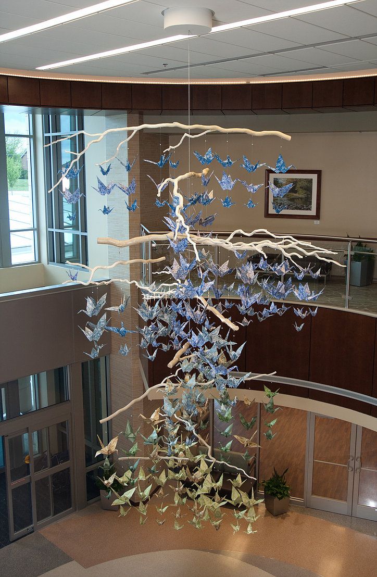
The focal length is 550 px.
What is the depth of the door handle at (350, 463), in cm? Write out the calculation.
Edge pixels: (350, 456), (350, 472)
True size ≈ 28.0 cm
Size in the image = 472 - 456 = 16 px
Depth = focal length × true size / size in the image = 550 × 28.0 / 16 = 962.5 cm
